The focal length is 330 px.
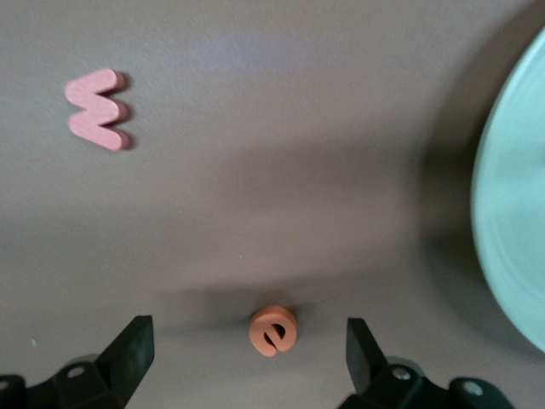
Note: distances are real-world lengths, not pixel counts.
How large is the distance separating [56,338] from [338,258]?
0.551 ft

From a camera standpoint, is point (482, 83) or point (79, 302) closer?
point (482, 83)

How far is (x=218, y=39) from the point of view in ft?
0.486

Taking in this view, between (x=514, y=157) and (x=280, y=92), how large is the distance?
4.36 inches

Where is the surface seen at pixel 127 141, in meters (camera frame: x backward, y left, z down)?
(-0.159, 0.071, -0.031)

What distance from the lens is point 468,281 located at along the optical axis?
0.173 metres

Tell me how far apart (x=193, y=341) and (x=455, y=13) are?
20.9 cm

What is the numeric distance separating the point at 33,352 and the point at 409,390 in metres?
0.207

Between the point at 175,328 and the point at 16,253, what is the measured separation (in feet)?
0.311

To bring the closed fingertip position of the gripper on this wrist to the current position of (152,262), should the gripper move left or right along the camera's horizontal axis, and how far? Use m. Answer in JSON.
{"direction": "left", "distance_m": 0.054}

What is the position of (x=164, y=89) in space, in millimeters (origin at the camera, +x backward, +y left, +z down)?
(-154, 52, -55)

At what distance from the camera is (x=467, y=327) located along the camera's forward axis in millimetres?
180

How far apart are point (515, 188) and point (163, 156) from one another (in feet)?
0.552

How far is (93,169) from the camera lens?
16.4cm

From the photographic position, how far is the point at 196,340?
7.35 inches

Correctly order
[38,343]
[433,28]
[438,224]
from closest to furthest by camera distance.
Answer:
1. [433,28]
2. [438,224]
3. [38,343]

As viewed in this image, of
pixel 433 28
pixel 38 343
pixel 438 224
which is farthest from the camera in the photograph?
pixel 38 343

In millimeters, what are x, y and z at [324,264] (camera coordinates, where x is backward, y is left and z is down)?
(-173, -26, 31)

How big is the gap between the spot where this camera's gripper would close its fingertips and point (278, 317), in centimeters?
1.7

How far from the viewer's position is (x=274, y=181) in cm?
16.3

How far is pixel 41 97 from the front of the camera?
15.7cm

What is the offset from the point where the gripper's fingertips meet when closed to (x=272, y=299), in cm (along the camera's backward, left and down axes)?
(-1.5, -1.0, -0.9)

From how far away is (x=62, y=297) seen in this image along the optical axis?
0.182 meters

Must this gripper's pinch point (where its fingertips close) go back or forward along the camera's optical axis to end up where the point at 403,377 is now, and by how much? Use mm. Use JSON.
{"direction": "back", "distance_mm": 62}

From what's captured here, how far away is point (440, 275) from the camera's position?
17.2 centimetres

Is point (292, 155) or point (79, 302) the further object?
point (79, 302)

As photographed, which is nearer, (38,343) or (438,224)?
(438,224)
